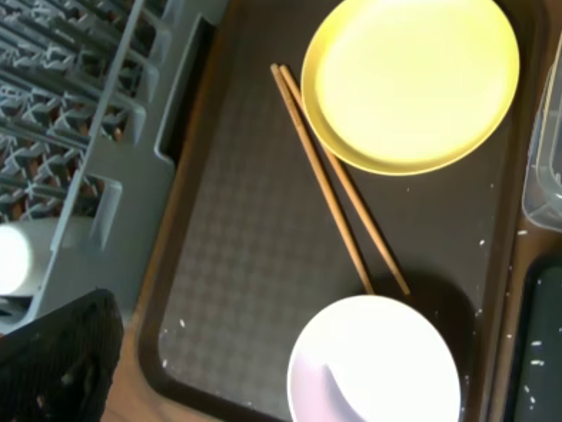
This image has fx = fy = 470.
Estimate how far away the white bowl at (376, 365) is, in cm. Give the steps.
Physical size ≈ 11.3 cm
Opposite edges: (291, 358), (452, 358)
Apparent size = 452 − 291 = 161 px
Depth = focal length × physical size ÷ apparent size = 470 × 11.3 ÷ 161 = 33.0 cm
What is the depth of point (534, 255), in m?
0.343
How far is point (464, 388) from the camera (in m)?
0.334
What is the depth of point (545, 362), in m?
0.321
